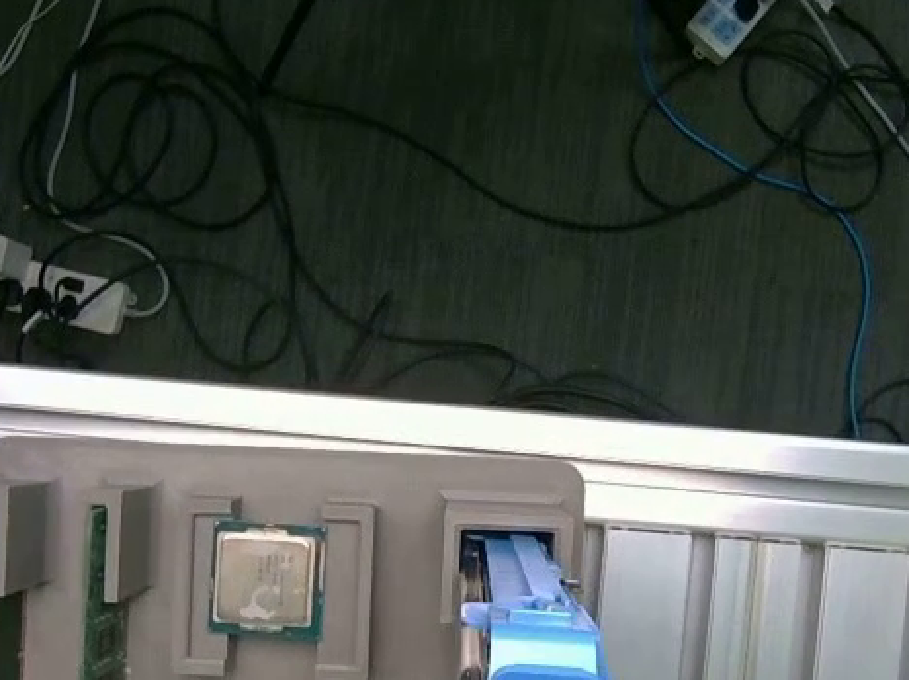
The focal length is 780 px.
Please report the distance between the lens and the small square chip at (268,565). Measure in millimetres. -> 246
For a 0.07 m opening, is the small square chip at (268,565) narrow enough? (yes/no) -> yes
